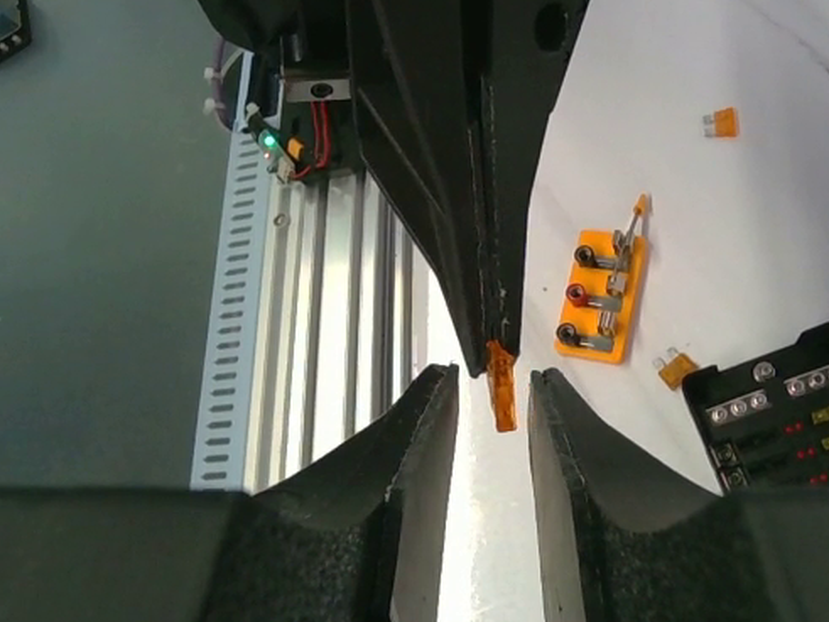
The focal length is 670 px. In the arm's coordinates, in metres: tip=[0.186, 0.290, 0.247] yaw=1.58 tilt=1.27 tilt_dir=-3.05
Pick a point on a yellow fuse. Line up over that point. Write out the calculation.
Yellow fuse: pixel (681, 364)
Spot straight below the gripper: (492, 391)
Gap right in the image ≈ 0.045 m
Gap up in the image ≈ 0.065 m
Image right, in the arm's axes = (cos(yaw), sin(yaw)) = (cos(1.58), sin(1.58)) = (-0.009, 1.000)
Image up, in the arm's axes = (-sin(yaw), cos(yaw)) = (-1.000, -0.009)
Move = gap right × image right + gap up × image up = 0.045 × (-0.009, 1.000) + 0.065 × (-1.000, -0.009) = (-0.065, 0.044) m
Goal = tip + move = (0.186, 0.290) + (-0.065, 0.044) = (0.121, 0.334) m
Length of the move = √((-0.065)² + 0.044²) = 0.078 m
Lined up before moving (within 0.02 m)? 0.078 ≥ 0.02, so no
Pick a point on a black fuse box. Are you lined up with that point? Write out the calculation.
Black fuse box: pixel (801, 414)
Spot straight below the gripper: (492, 391)
Gap right in the image ≈ 0.098 m
Gap up in the image ≈ 0.028 m (measured in the arm's xy plane; from this camera angle, the point appears below the landing spot)
Image right, in the arm's axes = (cos(yaw), sin(yaw)) = (cos(1.58), sin(1.58)) = (-0.009, 1.000)
Image up, in the arm's axes = (-sin(yaw), cos(yaw)) = (-1.000, -0.009)
Move = gap right × image right + gap up × image up = 0.098 × (-0.009, 1.000) + 0.028 × (-1.000, -0.009) = (-0.029, 0.098) m
Goal = tip + move = (0.186, 0.290) + (-0.029, 0.098) = (0.157, 0.388) m
Length of the move = √((-0.029)² + 0.098²) = 0.102 m
Lined up (within 0.02 m)? 0.102 ≥ 0.02, so no
